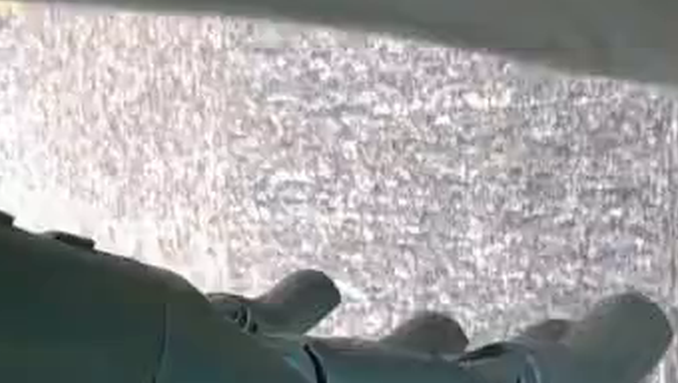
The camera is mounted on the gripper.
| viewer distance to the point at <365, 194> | 99.8 centimetres |
